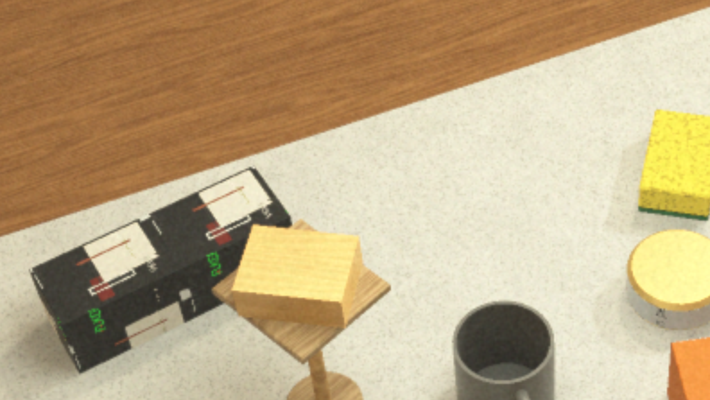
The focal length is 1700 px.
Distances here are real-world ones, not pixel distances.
distance from the spot at pixel x=506, y=373 to the spot at pixel x=199, y=219? Round it. Tell me briefly.
Answer:
Close to 0.3 meters.
Which one is closer up, the spot at pixel x=262, y=214 or the spot at pixel x=354, y=309? Tell me briefly.
Answer:
The spot at pixel x=354, y=309 is closer.
Estimate depth: the mug at x=504, y=356. Round it. Tell me briefly.
Answer:
Its depth is about 1.4 meters.
What's the z-distance of the can at x=676, y=278 from the camera? Round it. Tell me briefly.
Answer:
1.4 meters.
How far are the mug at x=504, y=356 and the spot at pixel x=459, y=357 from each other? Round it. Tell me briefly.
Answer:
I get 0.1 meters.
Measure the straight-line distance from the can at x=676, y=278 to the spot at pixel x=354, y=309. Round it. Tell me briefly.
Answer:
roughly 0.3 meters
What depth would a depth sensor at the camera report for the spot at pixel x=701, y=359? Round it. Tell me briefly.
Answer:
1.3 meters.
